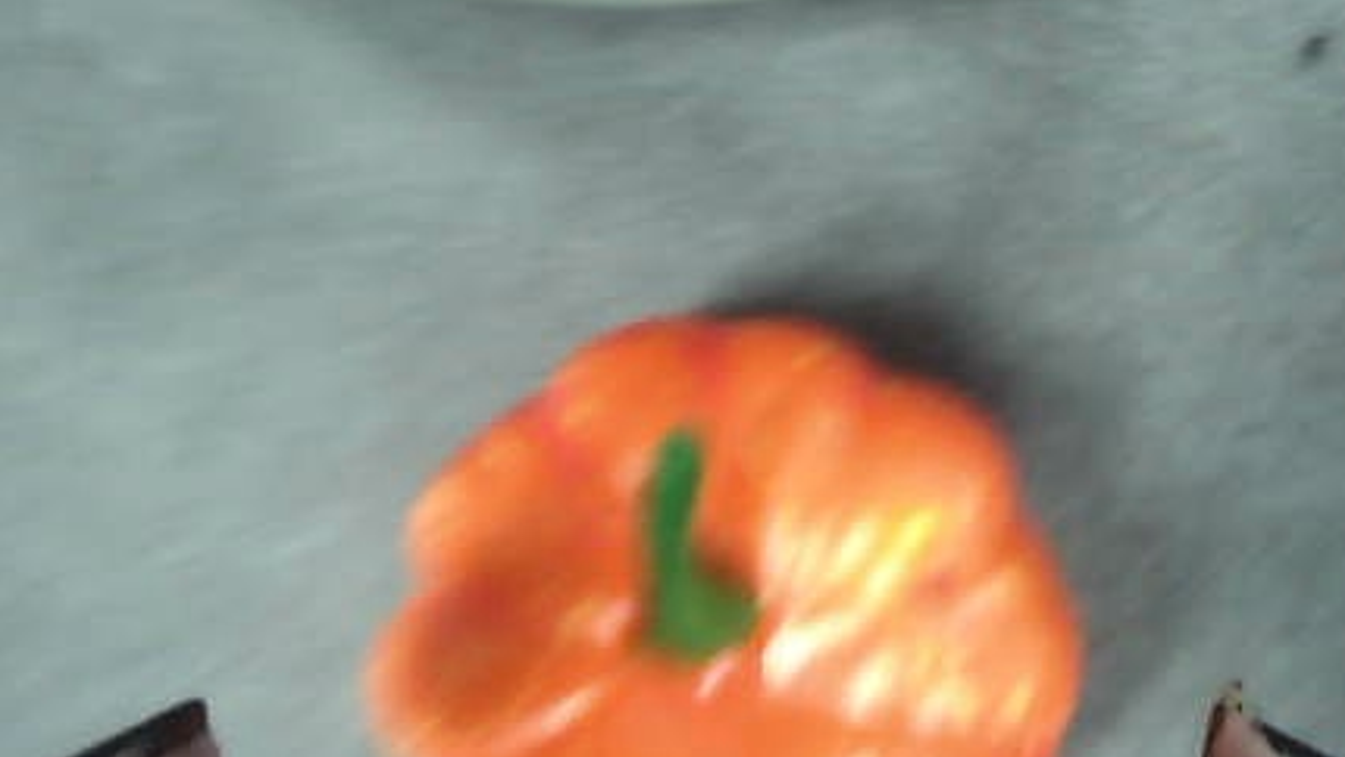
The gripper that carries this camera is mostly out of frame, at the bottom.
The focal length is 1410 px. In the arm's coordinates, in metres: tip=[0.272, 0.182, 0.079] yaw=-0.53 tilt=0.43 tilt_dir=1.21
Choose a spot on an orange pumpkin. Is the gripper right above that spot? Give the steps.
Orange pumpkin: at (724, 683)
Where the gripper would land: (725, 719)
Offset right in the picture ≈ 0.000 m
Offset up in the picture ≈ 0.004 m
Picture right, in the arm's axes = (cos(yaw), sin(yaw)) = (cos(-0.53), sin(-0.53)) = (0.863, -0.506)
Picture up, in the arm's axes = (-sin(yaw), cos(yaw)) = (0.506, 0.863)
Move = offset right × picture right + offset up × picture up = 0.000 × (0.863, -0.506) + 0.004 × (0.506, 0.863) = (0.002, 0.003) m
Target = tip + move = (0.272, 0.182) + (0.002, 0.003) = (0.274, 0.185) m
Length of the move = √(0.002² + 0.003²) = 0.004 m
Lined up (within 0.02 m)? 0.004 < 0.02, so yes
